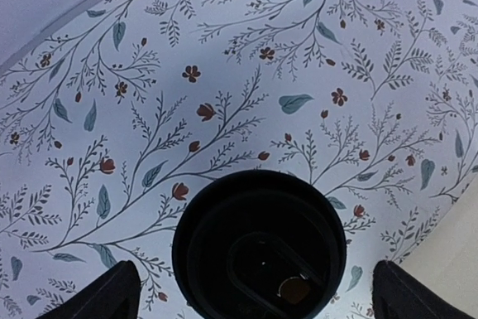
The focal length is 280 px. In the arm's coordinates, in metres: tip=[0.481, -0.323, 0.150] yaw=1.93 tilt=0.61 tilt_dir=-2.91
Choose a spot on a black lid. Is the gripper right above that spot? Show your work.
Black lid: pixel (260, 241)
Going straight down, the gripper lands at: (250, 261)
Gap right in the picture ≈ 0.004 m
Gap up in the picture ≈ 0.009 m
Picture right, in the arm's axes = (cos(yaw), sin(yaw)) = (cos(1.93), sin(1.93)) = (-0.352, 0.936)
Picture up, in the arm's axes = (-sin(yaw), cos(yaw)) = (-0.936, -0.352)
Move = gap right × picture right + gap up × picture up = 0.004 × (-0.352, 0.936) + 0.009 × (-0.936, -0.352) = (-0.010, 0.001) m
New position = tip + move = (0.481, -0.323) + (-0.010, 0.001) = (0.471, -0.322) m
Length of the move = √((-0.010)² + 0.001²) = 0.010 m
Lined up (within 0.02 m)? 0.010 < 0.02, so yes
